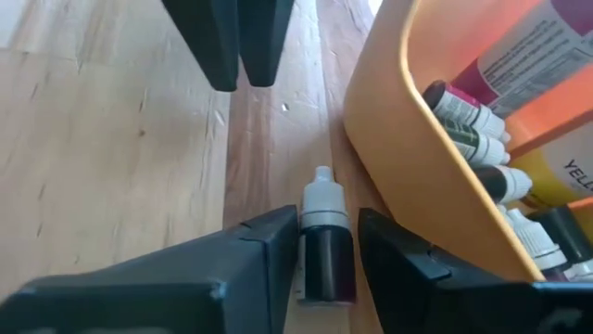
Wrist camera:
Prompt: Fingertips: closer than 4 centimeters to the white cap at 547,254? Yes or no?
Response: no

